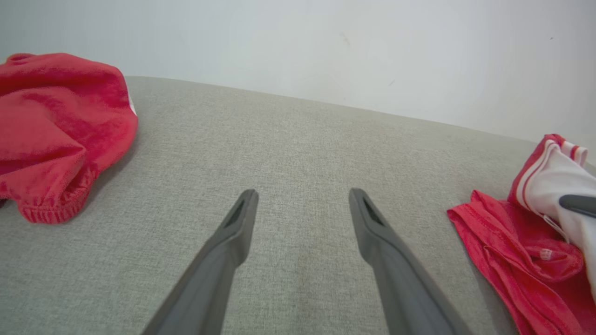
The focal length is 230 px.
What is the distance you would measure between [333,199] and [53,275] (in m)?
0.201

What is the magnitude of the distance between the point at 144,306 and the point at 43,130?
0.444 ft

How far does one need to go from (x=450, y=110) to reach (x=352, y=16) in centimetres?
41.6

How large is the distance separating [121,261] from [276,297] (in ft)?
0.337

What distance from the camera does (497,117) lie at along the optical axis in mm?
715

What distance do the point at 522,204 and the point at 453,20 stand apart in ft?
1.861

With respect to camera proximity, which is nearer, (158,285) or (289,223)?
(158,285)

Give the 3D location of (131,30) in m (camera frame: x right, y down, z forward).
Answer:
(-0.437, -0.340, 0.583)

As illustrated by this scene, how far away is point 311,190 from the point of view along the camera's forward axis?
0.695ft

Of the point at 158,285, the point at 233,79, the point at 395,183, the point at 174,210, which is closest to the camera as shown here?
the point at 158,285

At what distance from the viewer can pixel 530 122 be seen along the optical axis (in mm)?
723

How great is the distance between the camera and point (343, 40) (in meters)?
0.590

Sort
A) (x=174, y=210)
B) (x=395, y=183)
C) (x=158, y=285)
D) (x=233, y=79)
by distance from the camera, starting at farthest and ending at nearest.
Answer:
(x=233, y=79)
(x=395, y=183)
(x=174, y=210)
(x=158, y=285)

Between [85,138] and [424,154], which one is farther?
[424,154]

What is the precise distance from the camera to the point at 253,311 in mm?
136

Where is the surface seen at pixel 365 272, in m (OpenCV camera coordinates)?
(0.048, 0.079, 0.160)

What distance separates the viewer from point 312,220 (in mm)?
187

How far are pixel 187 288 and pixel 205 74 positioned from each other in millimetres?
691

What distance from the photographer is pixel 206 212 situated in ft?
0.590

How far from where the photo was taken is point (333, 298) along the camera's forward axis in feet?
0.482

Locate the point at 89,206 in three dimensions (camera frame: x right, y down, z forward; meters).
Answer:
(-0.159, 0.035, 0.170)

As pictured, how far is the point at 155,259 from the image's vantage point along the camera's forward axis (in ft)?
0.489

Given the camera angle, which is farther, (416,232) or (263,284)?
(416,232)
